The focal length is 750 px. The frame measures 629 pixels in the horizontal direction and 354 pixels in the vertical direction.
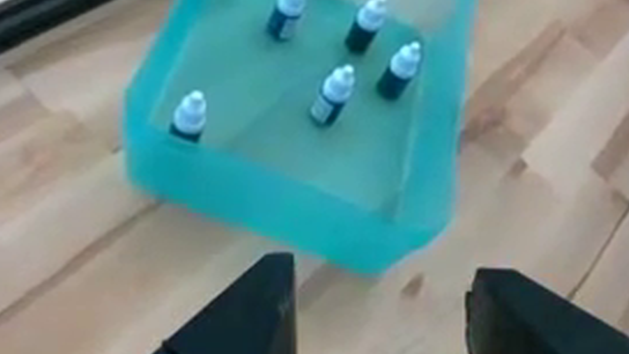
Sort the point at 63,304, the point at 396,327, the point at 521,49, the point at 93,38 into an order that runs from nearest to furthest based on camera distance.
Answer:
1. the point at 63,304
2. the point at 396,327
3. the point at 93,38
4. the point at 521,49

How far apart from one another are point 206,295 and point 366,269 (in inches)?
3.54

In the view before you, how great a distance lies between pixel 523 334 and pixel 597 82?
0.52 m

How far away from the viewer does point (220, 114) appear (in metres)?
0.44

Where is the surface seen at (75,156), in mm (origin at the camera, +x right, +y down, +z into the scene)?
(-127, -11, 400)

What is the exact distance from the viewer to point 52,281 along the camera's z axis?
1.193 ft

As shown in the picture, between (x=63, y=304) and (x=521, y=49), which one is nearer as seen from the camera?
(x=63, y=304)

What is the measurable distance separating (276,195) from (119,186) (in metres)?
0.09

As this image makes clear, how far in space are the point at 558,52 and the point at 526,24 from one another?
0.105ft

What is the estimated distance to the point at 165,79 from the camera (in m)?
0.43

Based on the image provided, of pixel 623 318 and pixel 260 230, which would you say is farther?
pixel 623 318

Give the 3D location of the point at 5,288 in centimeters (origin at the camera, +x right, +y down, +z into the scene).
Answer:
(-14.6, 5.2, 35.6)

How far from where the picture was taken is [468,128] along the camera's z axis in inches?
19.37

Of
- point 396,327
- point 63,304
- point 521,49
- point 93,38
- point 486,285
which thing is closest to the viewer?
point 486,285

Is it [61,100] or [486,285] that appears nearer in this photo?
[486,285]

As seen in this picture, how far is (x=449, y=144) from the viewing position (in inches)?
17.08

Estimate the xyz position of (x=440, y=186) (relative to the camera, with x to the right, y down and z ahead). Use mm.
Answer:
(70, 5, 416)

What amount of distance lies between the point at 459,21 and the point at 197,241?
0.782 feet

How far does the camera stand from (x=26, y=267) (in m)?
0.36

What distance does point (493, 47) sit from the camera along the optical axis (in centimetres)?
53.8

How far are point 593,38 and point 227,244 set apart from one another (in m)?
0.35

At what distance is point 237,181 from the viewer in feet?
1.26

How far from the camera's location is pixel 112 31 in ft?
1.46
